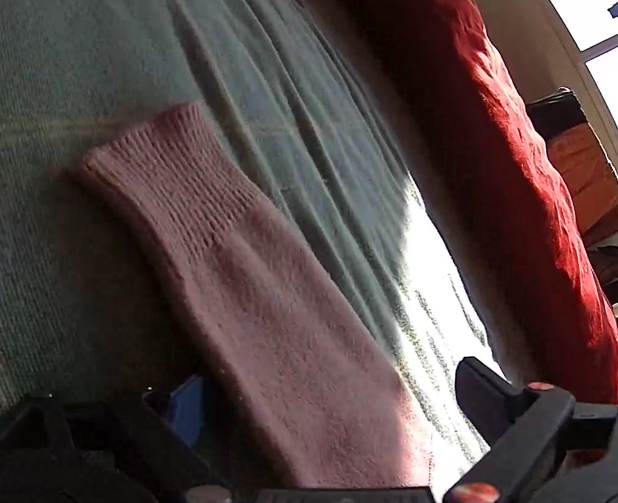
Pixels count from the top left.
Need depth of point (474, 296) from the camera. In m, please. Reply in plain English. The z-distance from the camera to point (474, 296) is 0.462 m.
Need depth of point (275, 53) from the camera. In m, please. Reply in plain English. The z-distance from the camera to point (275, 53) is 0.296 m.
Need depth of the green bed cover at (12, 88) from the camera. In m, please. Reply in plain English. The z-distance from the camera to the green bed cover at (12, 88) is 0.118 m.
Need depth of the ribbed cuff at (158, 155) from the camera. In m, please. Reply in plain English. The z-distance from the camera to the ribbed cuff at (158, 155) is 0.153 m.
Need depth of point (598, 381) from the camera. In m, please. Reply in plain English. The z-distance from the camera to point (598, 381) is 0.580 m.
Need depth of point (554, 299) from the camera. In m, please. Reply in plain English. The z-distance from the camera to point (554, 299) is 0.565 m.
